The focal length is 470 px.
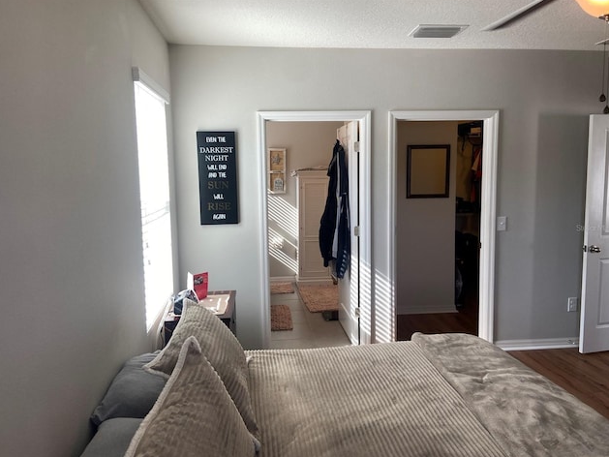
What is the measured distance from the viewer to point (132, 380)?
187 cm

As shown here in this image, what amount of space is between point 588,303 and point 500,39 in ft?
7.36

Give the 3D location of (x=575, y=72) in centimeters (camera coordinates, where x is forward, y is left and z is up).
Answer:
(390, -225, 130)

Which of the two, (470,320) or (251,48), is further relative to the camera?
(470,320)

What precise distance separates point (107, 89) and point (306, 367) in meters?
1.55

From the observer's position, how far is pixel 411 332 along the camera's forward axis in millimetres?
4466

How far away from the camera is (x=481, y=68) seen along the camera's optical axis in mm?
3789

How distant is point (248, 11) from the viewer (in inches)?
111

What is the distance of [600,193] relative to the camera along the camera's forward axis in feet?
12.5

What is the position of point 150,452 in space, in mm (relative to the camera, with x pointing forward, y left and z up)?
(1050, 345, -501)

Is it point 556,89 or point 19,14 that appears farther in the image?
point 556,89

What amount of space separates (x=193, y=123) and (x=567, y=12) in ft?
8.67

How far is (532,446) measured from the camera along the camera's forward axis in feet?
5.11

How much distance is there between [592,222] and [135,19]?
145 inches

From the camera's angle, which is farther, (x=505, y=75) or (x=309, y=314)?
(x=309, y=314)

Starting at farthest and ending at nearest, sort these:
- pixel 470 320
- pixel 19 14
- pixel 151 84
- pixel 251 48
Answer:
pixel 470 320, pixel 251 48, pixel 151 84, pixel 19 14

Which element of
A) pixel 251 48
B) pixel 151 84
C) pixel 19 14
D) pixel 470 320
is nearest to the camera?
pixel 19 14

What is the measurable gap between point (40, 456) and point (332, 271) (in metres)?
3.97

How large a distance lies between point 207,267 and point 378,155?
1638 millimetres

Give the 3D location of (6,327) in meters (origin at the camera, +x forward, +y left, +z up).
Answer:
(1.12, 0.71, -0.24)

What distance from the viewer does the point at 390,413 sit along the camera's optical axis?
1829mm

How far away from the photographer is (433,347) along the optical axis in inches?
95.6

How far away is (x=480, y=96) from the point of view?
3.82 meters
